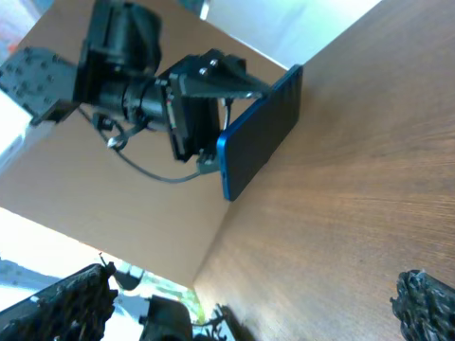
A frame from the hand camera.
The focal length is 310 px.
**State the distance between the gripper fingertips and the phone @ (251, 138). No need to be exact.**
It's 193 millimetres.

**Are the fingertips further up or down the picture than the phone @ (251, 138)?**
The fingertips are further down in the picture.

